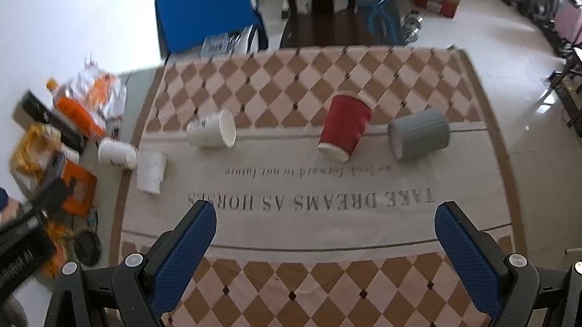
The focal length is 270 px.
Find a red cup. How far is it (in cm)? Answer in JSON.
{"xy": [344, 128], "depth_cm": 47.6}
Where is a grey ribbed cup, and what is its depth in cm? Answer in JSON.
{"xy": [418, 134], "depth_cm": 45.4}
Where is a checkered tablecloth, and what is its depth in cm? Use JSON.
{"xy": [310, 300], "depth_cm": 38.0}
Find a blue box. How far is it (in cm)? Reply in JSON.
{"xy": [206, 11], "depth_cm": 104.4}
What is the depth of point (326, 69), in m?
0.635
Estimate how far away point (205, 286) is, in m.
0.385
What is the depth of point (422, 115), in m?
0.470
